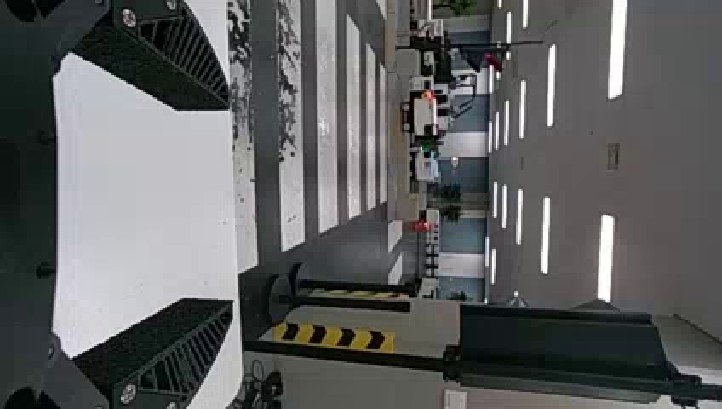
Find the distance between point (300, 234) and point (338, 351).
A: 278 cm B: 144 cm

B

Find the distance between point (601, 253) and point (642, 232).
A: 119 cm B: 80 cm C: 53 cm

B

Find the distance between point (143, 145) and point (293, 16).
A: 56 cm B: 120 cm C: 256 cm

C

